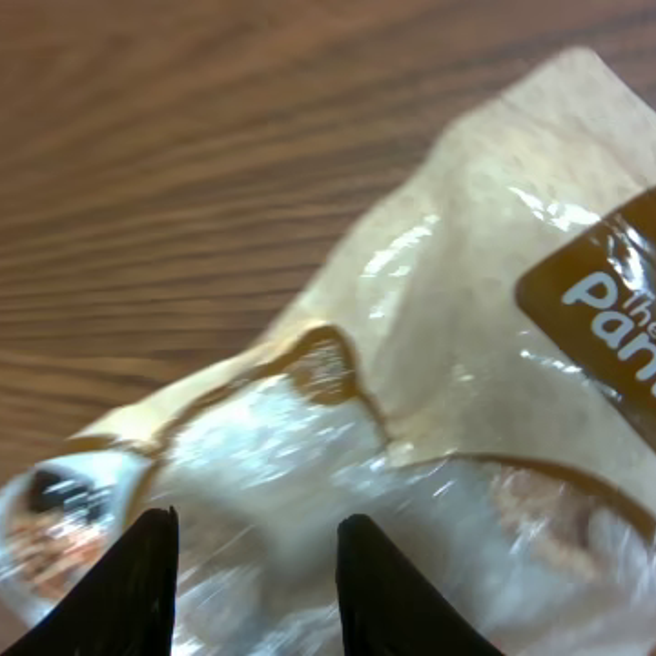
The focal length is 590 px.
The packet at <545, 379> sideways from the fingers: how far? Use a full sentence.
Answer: The arm's lateral step to align the jaws with the packet at <545, 379> is 3.0 inches to the right.
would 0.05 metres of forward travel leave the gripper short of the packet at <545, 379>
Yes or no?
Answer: yes
